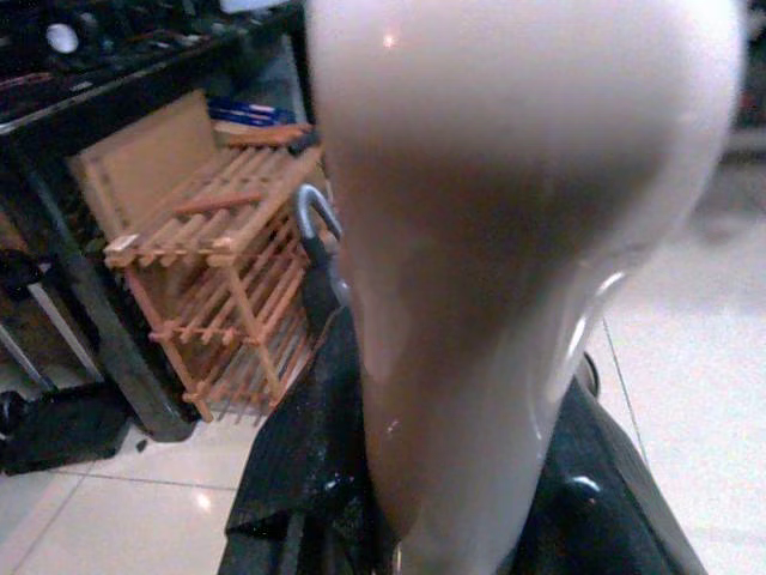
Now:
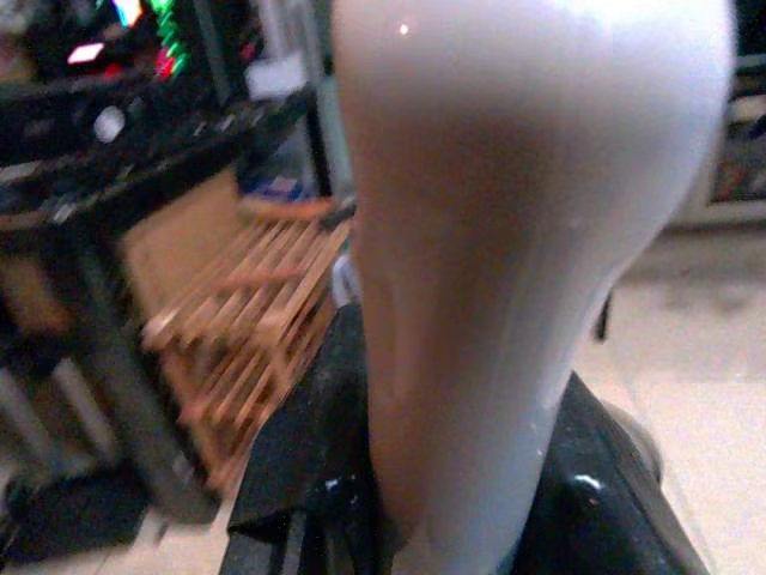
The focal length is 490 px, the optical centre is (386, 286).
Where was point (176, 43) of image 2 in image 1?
out of view
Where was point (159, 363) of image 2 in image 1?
[127, 285]
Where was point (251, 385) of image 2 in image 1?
[217, 307]
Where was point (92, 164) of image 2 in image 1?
[48, 81]
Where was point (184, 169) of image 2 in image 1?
[145, 87]
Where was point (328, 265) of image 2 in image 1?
[295, 188]
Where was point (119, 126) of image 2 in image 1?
[73, 42]
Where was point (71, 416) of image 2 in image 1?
[52, 335]
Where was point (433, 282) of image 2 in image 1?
moved
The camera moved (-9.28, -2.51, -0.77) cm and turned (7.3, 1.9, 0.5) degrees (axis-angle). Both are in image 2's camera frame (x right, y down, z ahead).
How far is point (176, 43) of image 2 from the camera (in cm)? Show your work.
Match in image 1: out of view, so can't triangulate
Estimated depth: about 106.1 cm
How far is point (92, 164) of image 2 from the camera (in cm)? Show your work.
Match in image 1: (48, 81)
Lens distortion: small
Corrected for the turn = (48, 81) rotated by (-7.3, -1.9, -0.5) degrees = (37, 150)
Disparity in x = 37 - 92 = -55 px
Pixels from centre = 37 - 386 = -349 px
Depth = (focal length * move right - pixels from centre * move ahead) / disparity = (490 * (-9.28) - (-349) * (-0.77)) / (-55) = (-4547.2 - 268.73) / (-55) = -4815.93 / (-55) = 87.6 cm
